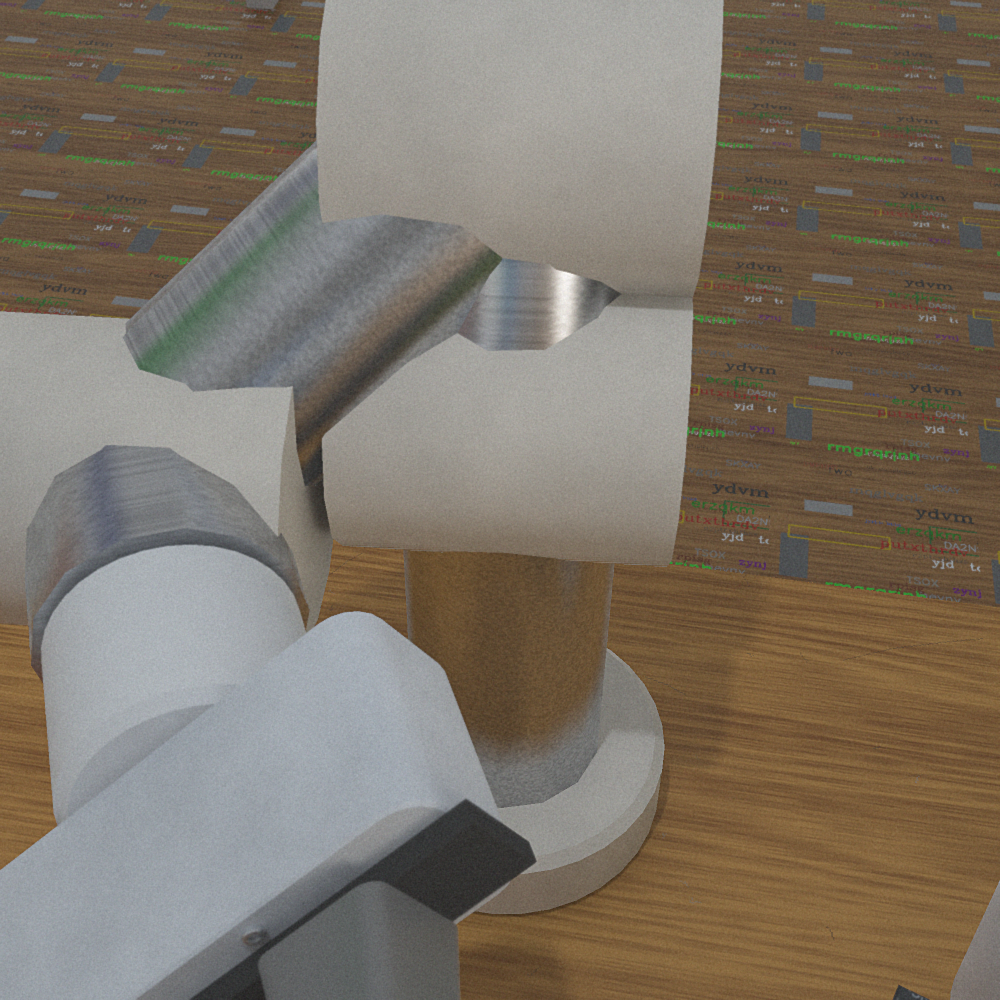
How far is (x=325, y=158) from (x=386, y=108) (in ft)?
0.067

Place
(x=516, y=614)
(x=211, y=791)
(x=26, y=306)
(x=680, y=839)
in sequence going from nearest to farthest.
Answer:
(x=211, y=791)
(x=516, y=614)
(x=680, y=839)
(x=26, y=306)

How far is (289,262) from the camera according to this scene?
37.9 centimetres

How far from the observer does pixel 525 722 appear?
0.491m

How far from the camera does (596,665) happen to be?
1.631ft

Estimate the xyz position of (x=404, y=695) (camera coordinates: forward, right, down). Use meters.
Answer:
(0.293, -0.020, 0.040)

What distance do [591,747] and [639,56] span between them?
0.269 m

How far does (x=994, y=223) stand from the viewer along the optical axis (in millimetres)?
2022

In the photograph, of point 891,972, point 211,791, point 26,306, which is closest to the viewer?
point 211,791

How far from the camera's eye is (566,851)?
0.512m

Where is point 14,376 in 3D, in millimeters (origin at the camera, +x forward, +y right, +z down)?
(386, -131, -33)

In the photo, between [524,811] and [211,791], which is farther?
[524,811]

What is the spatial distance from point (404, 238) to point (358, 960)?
19.1cm

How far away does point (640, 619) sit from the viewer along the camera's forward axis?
638mm

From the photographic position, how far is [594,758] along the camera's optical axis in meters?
0.540

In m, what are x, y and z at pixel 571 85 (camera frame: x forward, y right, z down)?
(0.357, 0.018, -0.103)

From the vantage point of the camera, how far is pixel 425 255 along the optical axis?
37.6 cm

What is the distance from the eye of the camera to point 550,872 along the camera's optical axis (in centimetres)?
51.1

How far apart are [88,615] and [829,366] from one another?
5.066 ft

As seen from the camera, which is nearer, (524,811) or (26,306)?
(524,811)

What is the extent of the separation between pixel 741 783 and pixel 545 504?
22.3 centimetres

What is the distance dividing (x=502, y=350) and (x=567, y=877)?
218mm

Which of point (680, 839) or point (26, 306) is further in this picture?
point (26, 306)
